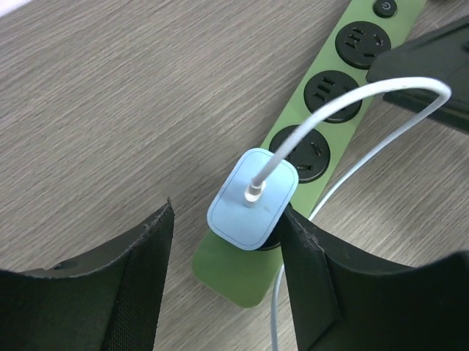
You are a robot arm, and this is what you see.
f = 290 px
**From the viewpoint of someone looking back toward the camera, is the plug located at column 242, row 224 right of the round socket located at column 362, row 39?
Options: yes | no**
yes

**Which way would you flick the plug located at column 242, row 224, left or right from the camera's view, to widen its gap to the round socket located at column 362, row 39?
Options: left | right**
left

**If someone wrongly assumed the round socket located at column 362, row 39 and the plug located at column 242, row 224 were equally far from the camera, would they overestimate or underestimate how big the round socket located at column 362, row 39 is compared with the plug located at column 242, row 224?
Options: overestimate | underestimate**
underestimate

